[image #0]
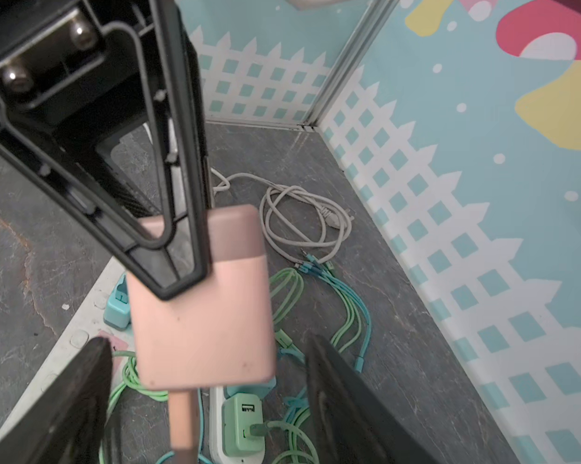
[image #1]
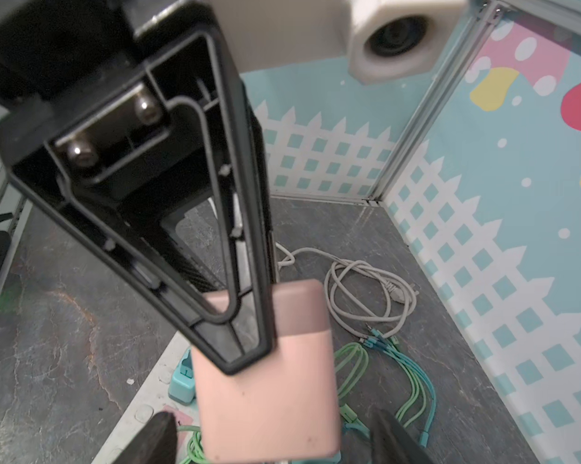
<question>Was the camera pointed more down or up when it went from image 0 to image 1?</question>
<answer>Up.</answer>
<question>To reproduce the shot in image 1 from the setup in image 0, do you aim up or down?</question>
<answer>Up.</answer>
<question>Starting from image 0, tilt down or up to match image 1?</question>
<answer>Up.</answer>
